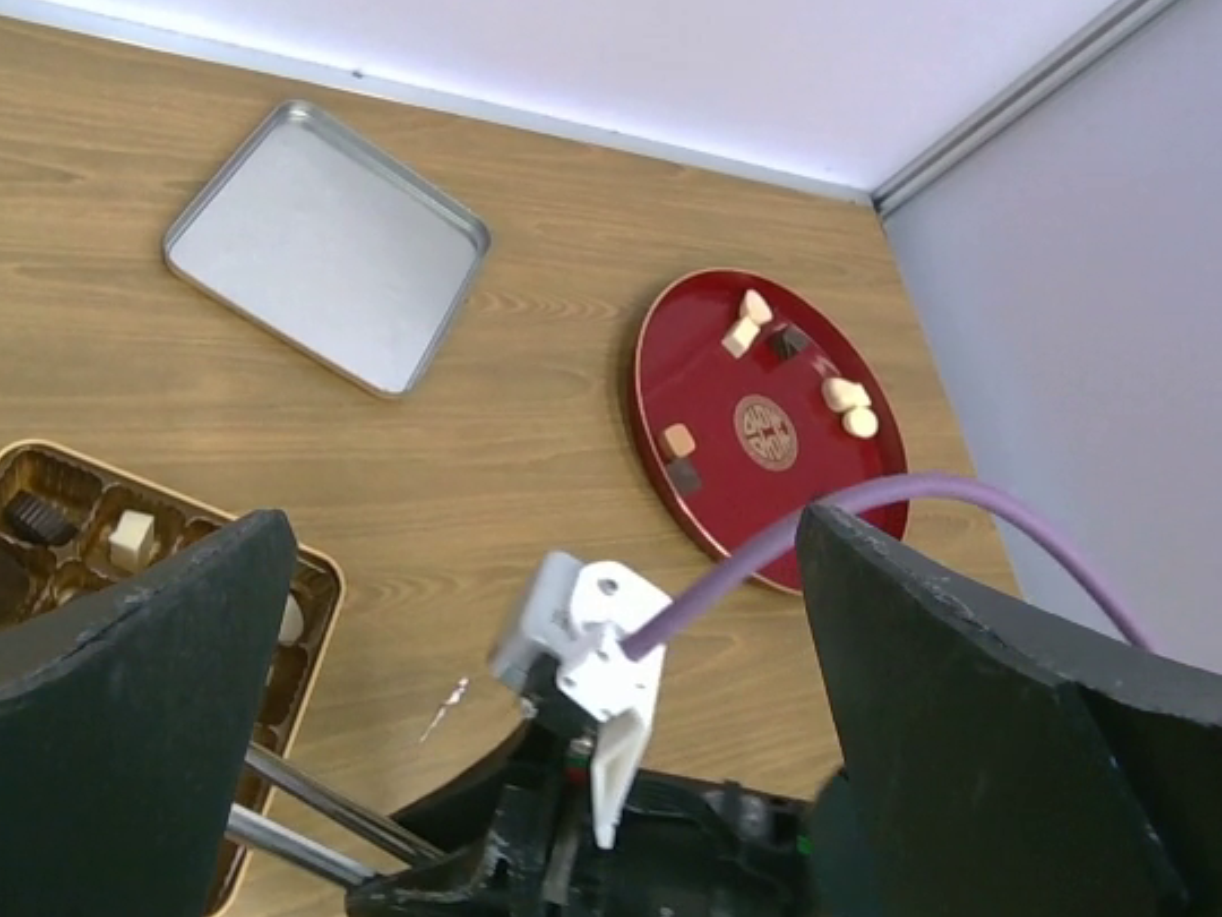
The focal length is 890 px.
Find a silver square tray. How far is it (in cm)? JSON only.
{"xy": [313, 234], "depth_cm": 62.5}
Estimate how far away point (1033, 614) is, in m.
0.095
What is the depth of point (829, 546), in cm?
13.3
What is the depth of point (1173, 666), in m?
0.080
